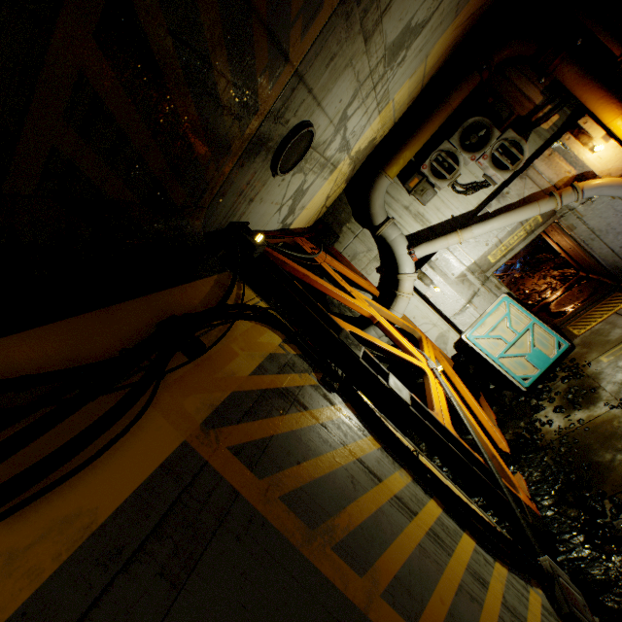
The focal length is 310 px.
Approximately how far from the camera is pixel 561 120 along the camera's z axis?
286 inches

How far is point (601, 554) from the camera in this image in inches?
171

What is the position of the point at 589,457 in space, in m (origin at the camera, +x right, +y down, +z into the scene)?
(4.97, 2.61, 5.55)

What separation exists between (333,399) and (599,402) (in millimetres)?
6184

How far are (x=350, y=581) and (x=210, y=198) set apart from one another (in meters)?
3.80

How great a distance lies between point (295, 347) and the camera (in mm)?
3695

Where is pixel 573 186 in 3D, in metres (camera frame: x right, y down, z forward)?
(5.96, -2.83, 7.05)

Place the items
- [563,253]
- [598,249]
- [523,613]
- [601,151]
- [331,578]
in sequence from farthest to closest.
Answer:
[563,253], [598,249], [601,151], [523,613], [331,578]

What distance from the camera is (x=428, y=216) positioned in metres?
8.55

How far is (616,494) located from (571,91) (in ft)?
25.9

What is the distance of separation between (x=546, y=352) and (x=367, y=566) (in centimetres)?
789

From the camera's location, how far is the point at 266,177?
14.5 ft

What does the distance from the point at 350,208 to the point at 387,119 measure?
2505 millimetres

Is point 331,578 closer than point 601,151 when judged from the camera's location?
Yes

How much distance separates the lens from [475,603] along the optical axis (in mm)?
2693

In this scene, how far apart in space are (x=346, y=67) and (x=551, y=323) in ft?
29.5

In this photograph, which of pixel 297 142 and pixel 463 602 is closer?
pixel 463 602

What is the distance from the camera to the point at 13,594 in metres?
1.13

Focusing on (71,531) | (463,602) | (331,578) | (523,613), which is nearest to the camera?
(71,531)

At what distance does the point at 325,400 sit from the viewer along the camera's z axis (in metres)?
3.32

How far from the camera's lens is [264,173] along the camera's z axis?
4293 millimetres

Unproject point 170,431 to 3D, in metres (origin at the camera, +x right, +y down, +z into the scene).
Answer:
(-0.88, 0.75, 1.95)
